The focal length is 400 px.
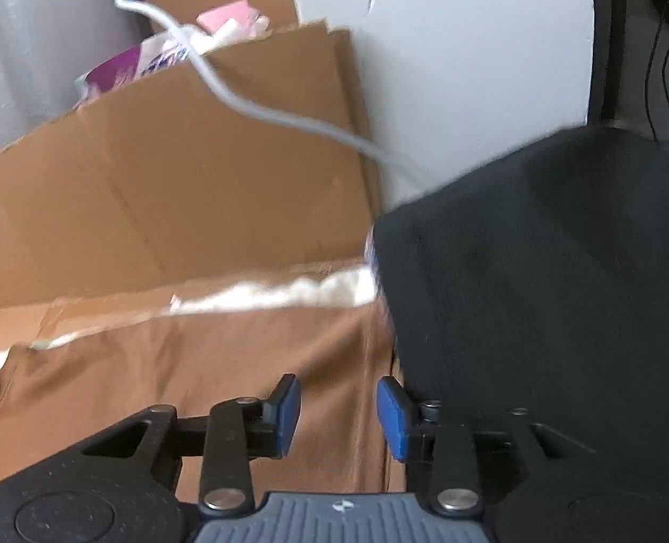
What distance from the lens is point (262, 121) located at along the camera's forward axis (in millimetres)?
278

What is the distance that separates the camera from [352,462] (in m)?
0.214

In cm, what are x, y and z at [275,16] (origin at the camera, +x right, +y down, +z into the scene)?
(-8.9, -37.8, 49.5)

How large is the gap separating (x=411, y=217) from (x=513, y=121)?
15.3 cm

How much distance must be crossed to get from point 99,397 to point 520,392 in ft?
1.054

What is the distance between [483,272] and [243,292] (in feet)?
0.684

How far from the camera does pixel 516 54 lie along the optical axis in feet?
0.808

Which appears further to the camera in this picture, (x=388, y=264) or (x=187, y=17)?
(x=187, y=17)

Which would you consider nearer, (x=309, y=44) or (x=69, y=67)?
(x=309, y=44)

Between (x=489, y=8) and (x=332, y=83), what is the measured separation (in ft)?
0.433

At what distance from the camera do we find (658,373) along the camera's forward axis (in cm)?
11.7

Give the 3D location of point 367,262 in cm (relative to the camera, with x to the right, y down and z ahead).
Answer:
(2.9, -0.8, 35.8)

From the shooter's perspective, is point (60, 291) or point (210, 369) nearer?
point (210, 369)

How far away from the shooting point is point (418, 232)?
0.641ft

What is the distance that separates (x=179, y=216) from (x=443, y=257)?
0.857 feet

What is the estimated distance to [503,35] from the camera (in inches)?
9.42

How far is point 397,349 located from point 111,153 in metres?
0.302

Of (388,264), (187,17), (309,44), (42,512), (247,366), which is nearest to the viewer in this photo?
(42,512)

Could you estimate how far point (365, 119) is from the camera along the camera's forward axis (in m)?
0.280

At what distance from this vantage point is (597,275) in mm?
154

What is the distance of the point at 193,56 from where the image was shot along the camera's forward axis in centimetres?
23.5

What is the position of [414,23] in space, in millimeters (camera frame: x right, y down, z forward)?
(55, -177, 240)

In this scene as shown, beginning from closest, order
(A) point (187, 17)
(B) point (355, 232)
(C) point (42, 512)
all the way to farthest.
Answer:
(C) point (42, 512)
(B) point (355, 232)
(A) point (187, 17)
